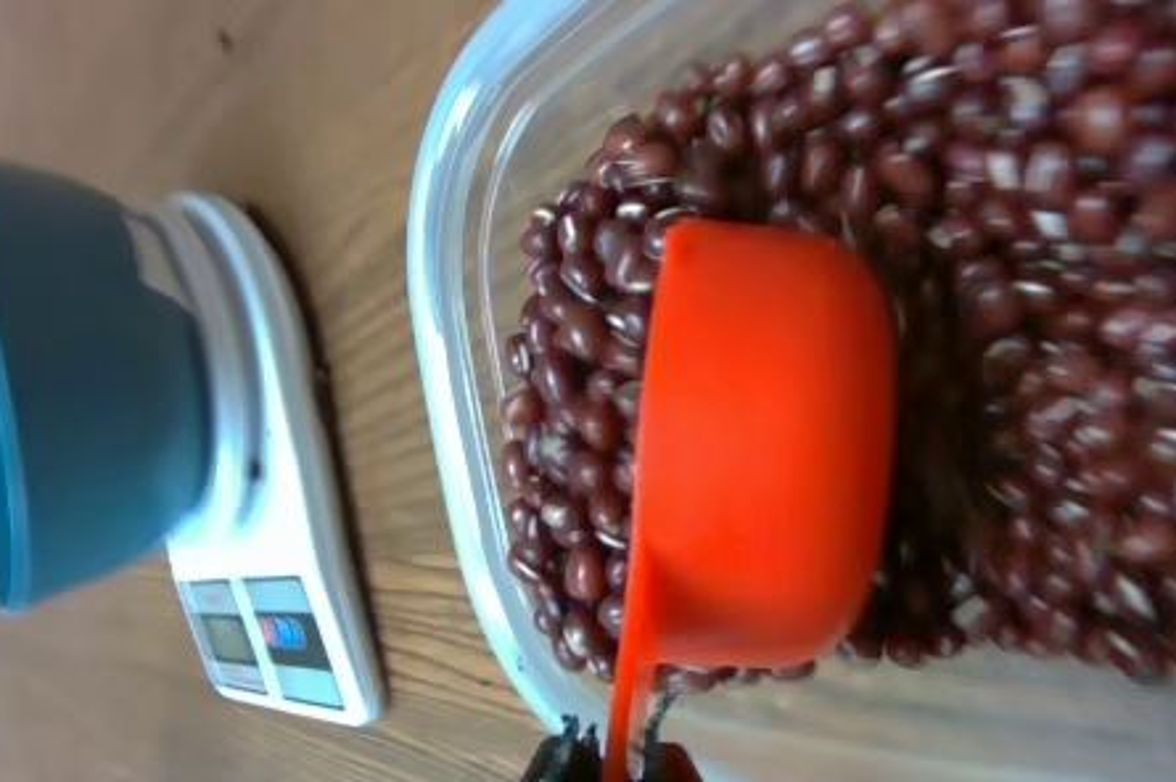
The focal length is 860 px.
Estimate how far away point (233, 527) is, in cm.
33.6
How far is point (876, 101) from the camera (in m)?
0.113
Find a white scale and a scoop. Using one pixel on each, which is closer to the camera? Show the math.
White scale: at (260, 553), depth: about 33.7 cm
Scoop: at (770, 360), depth: about 9.8 cm
Depths: 9.8 < 33.7
Closer: scoop
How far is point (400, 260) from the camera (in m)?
0.279
